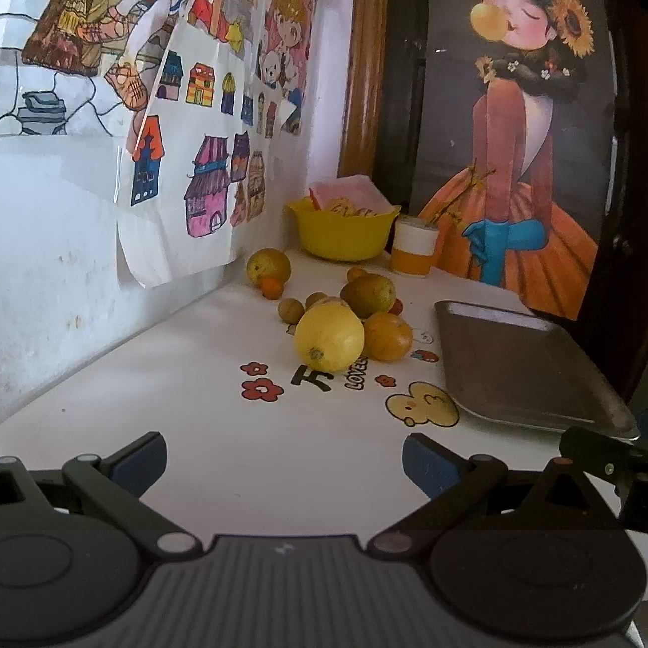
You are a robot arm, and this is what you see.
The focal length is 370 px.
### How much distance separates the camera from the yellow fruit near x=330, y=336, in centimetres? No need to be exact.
27 cm

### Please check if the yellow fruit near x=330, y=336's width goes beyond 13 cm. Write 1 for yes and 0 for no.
0

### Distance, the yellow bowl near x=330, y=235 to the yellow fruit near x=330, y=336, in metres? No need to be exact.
0.38 m

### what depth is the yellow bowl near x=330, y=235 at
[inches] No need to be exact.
24 in

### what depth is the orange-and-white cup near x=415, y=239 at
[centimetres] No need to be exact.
60 cm

